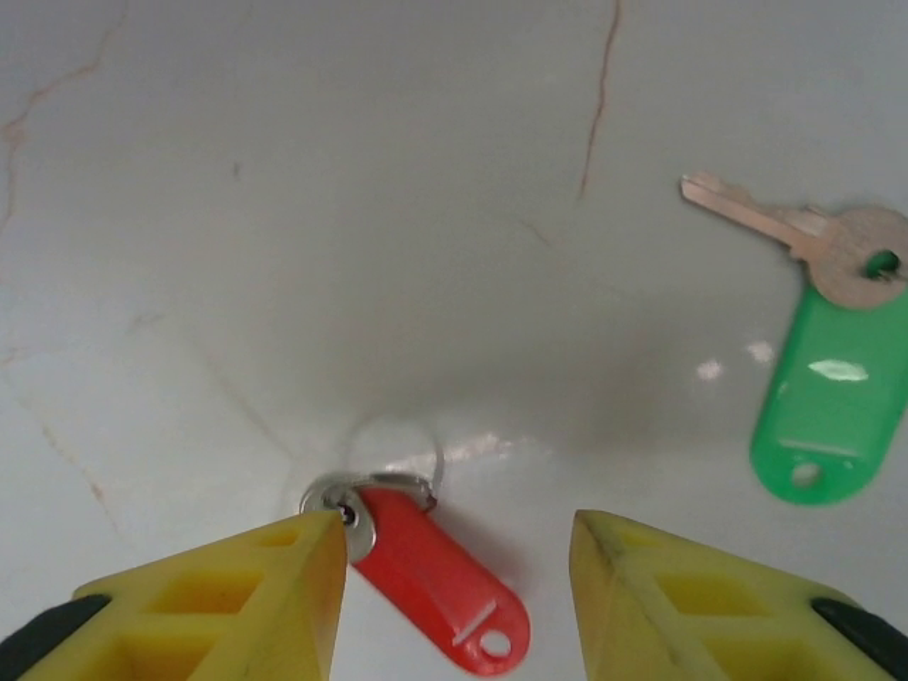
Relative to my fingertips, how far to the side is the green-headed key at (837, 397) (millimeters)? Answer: right by 67 millimetres
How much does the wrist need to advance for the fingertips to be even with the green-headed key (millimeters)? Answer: approx. 15 millimetres
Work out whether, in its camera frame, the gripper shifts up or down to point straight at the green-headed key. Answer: up
